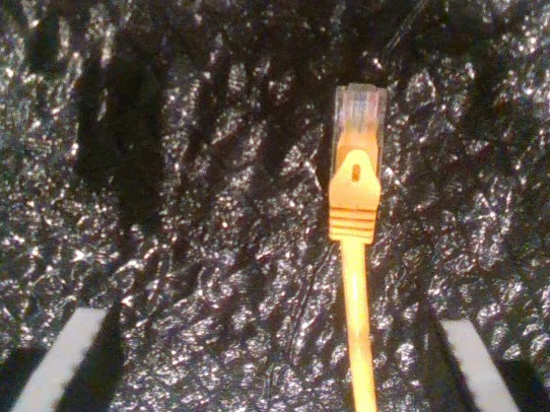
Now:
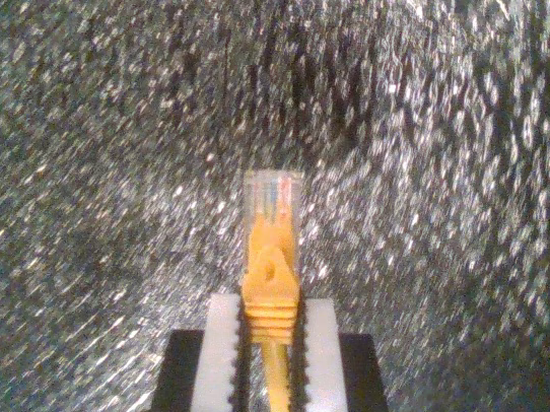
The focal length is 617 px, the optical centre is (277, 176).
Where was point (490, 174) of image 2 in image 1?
out of view
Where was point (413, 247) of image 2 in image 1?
out of view
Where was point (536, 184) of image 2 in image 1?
out of view
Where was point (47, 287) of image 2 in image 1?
out of view
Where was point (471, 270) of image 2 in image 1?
out of view
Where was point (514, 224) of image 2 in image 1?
out of view
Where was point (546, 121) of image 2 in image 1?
out of view
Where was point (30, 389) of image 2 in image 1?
out of view
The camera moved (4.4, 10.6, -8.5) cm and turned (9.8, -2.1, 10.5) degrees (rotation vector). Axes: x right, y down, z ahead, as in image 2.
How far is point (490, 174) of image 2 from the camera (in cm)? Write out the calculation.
In image 1: out of view, so can't triangulate
Estimated depth ≈ 27.5 cm
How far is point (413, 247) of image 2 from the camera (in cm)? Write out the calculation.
In image 1: out of view, so can't triangulate
Estimated depth ≈ 28.4 cm
